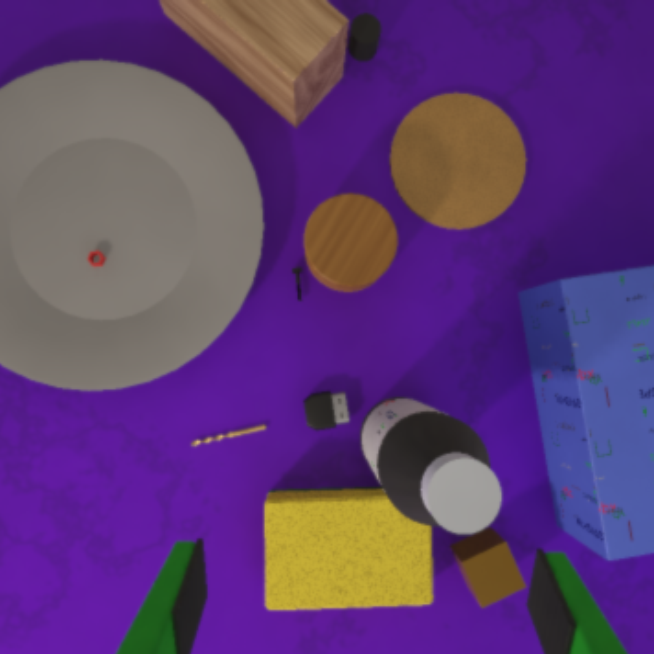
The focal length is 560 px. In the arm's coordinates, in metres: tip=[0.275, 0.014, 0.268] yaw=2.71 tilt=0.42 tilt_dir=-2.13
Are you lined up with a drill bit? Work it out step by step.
Drill bit: pixel (230, 434)
Where the gripper would land: (330, 427)
Error right in the image ≈ -0.069 m
Error up in the image ≈ -0.006 m
Image right, in the arm's axes = (cos(yaw), sin(yaw)) = (cos(2.71), sin(2.71)) = (-0.908, 0.418)
Image up, in the arm's axes = (-sin(yaw), cos(yaw)) = (-0.418, -0.908)
Move = error right × image right + error up × image up = -0.069 × (-0.908, 0.418) + (-0.006) × (-0.418, -0.908) = (0.065, -0.023) m
Goal = tip + move = (0.275, 0.014) + (0.065, -0.023) = (0.340, -0.009) m
Length of the move = √(0.065² + (-0.023)²) = 0.069 m
Lined up (within 0.02 m)? 0.069 ≥ 0.02, so no
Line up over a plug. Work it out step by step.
Plug: pixel (326, 410)
Where the gripper would land: (330, 427)
Error right in the image ≈ -0.004 m
Error up in the image ≈ 0.013 m
Image right, in the arm's axes = (cos(yaw), sin(yaw)) = (cos(2.71), sin(2.71)) = (-0.908, 0.418)
Image up, in the arm's axes = (-sin(yaw), cos(yaw)) = (-0.418, -0.908)
Move = error right × image right + error up × image up = -0.004 × (-0.908, 0.418) + 0.013 × (-0.418, -0.908) = (-0.002, -0.013) m
Goal = tip + move = (0.275, 0.014) + (-0.002, -0.013) = (0.273, 0.001) m
Length of the move = √((-0.002)² + (-0.013)²) = 0.013 m
Lined up before the move (within 0.02 m)? 0.013 < 0.02, so yes
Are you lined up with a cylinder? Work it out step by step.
Cylinder: pixel (349, 241)
Where the gripper would land: (330, 427)
Error right in the image ≈ 0.008 m
Error up in the image ≈ 0.124 m
Image right, in the arm's axes = (cos(yaw), sin(yaw)) = (cos(2.71), sin(2.71)) = (-0.908, 0.418)
Image up, in the arm's axes = (-sin(yaw), cos(yaw)) = (-0.418, -0.908)
Move = error right × image right + error up × image up = 0.008 × (-0.908, 0.418) + 0.124 × (-0.418, -0.908) = (-0.059, -0.109) m
Goal = tip + move = (0.275, 0.014) + (-0.059, -0.109) = (0.216, -0.095) m
Length of the move = √((-0.059)² + (-0.109)²) = 0.124 m
Lined up (within 0.02 m)? 0.124 ≥ 0.02, so no
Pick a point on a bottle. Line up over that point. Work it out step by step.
Bottle: pixel (412, 456)
Where the gripper would land: (330, 427)
Error right in the image ≈ 0.033 m
Error up in the image ≈ 0.005 m, ignoring height (the point only appears below the landing spot because of the viewpoint)
Image right, in the arm's axes = (cos(yaw), sin(yaw)) = (cos(2.71), sin(2.71)) = (-0.908, 0.418)
Image up, in the arm's axes = (-sin(yaw), cos(yaw)) = (-0.418, -0.908)
Move = error right × image right + error up × image up = 0.033 × (-0.908, 0.418) + 0.005 × (-0.418, -0.908) = (-0.032, 0.009) m
Goal = tip + move = (0.275, 0.014) + (-0.032, 0.009) = (0.243, 0.023) m
Length of the move = √((-0.032)² + 0.009²) = 0.033 m
Lined up before the move (within 0.02 m)? 0.033 ≥ 0.02, so no
